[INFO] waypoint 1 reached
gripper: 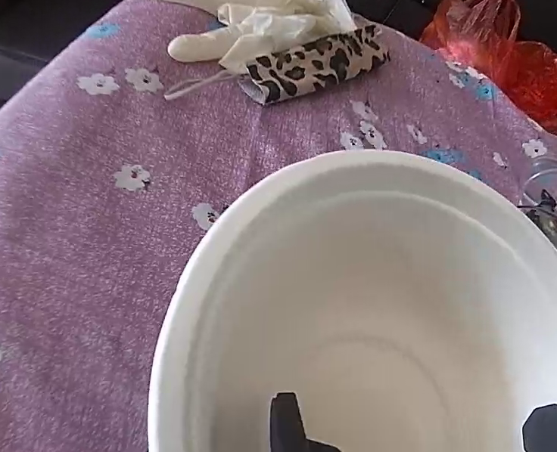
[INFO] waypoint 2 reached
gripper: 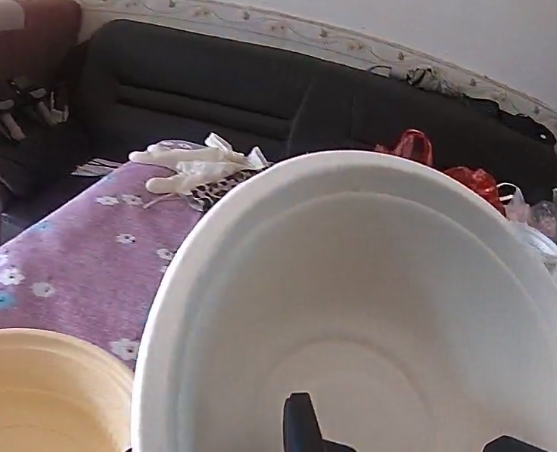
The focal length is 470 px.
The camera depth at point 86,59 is sixty inches.
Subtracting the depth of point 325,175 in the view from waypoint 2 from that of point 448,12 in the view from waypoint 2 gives fifty-six inches.
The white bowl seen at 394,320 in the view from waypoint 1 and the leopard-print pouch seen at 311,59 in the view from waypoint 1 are ten inches apart.
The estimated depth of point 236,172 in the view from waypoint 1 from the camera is eleven inches.
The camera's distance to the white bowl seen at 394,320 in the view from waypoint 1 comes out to six inches.
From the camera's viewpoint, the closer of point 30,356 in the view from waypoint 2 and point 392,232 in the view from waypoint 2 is point 392,232 in the view from waypoint 2.
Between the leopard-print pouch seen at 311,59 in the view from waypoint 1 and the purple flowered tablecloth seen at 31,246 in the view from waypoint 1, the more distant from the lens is the leopard-print pouch.
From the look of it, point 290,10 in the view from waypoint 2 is sixty-four inches from the camera.
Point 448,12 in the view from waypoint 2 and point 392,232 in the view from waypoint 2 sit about sixty-nine inches from each other.
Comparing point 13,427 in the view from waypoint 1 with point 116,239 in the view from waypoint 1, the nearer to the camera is point 13,427 in the view from waypoint 1.
